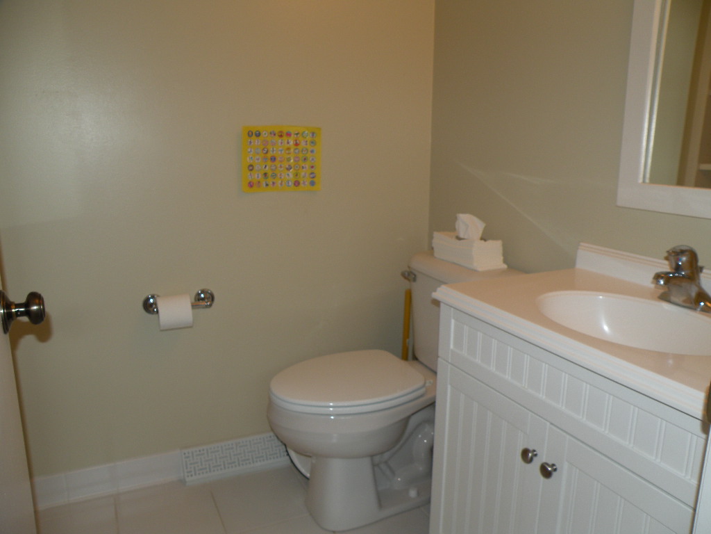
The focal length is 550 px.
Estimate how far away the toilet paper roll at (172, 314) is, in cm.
181.6
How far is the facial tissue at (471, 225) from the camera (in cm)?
182.0
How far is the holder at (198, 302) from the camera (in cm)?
184.3
